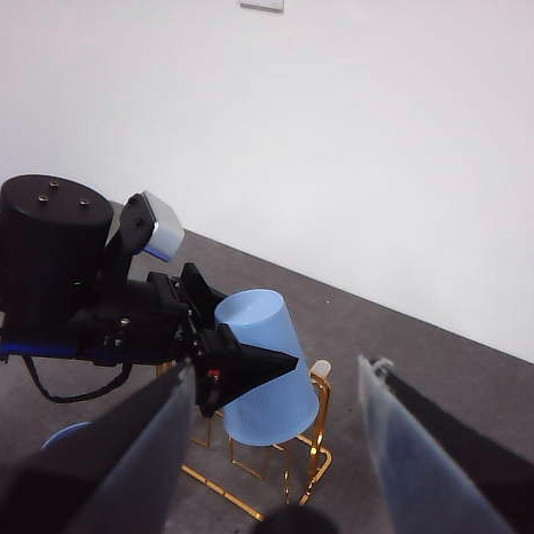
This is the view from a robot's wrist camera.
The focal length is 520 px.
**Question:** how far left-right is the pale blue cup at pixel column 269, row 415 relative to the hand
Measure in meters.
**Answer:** Left by 0.014 meters

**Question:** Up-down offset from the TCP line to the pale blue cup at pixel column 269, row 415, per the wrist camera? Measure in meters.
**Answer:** Down by 0.171 meters

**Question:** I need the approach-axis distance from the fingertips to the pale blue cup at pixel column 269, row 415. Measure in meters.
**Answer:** About 0.223 meters

